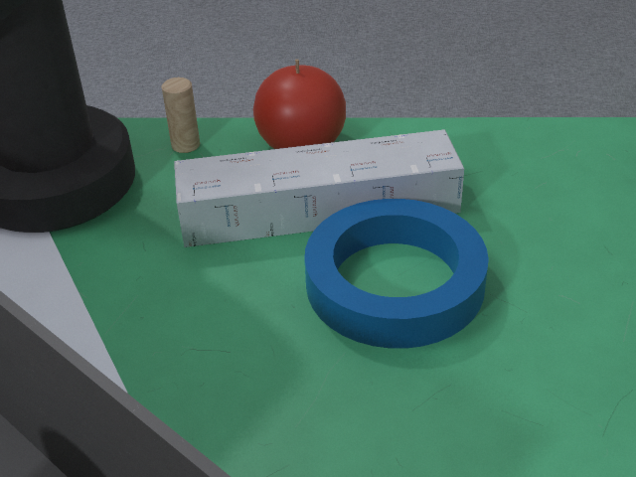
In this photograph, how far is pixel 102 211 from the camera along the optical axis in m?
0.61

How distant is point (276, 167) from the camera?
0.58 meters

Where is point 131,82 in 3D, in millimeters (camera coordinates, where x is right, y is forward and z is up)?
(-461, 2193, 385)

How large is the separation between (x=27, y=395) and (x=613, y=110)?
1838 millimetres

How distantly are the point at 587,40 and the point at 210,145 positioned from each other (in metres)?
1.84

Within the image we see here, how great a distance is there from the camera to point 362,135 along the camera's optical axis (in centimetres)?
67.9

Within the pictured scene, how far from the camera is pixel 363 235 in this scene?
1.867 ft

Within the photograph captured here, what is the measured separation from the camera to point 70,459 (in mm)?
422

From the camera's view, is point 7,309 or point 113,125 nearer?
point 7,309

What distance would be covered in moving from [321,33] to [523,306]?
1928mm

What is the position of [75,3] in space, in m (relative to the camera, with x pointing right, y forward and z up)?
(-0.701, 2.556, 0.678)

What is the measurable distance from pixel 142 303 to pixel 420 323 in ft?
0.56

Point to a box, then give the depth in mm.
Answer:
(310,185), 568 mm

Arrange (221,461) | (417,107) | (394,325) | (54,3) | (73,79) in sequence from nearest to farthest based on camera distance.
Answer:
(221,461)
(394,325)
(54,3)
(73,79)
(417,107)

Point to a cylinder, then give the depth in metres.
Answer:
(181, 114), 0.646 metres

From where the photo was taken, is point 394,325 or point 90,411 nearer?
point 90,411

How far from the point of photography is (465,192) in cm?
62.0

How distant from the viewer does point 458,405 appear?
0.47 m

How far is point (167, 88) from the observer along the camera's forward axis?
63.6 cm
